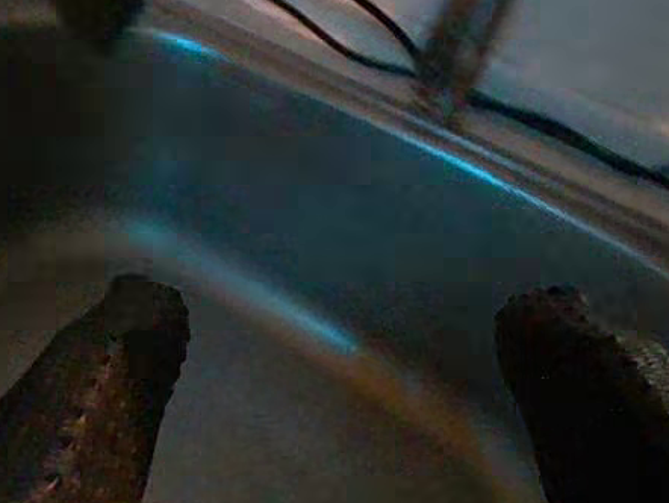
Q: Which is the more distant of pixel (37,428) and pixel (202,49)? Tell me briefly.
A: Pixel (202,49), by depth.
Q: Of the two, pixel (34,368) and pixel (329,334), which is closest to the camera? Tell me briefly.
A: Pixel (34,368).
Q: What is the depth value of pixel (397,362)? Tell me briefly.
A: 42.3 cm from the camera.
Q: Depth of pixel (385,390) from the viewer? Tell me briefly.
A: Approximately 42.0 cm.
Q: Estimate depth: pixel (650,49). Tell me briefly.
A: Maybe 38.3 cm.
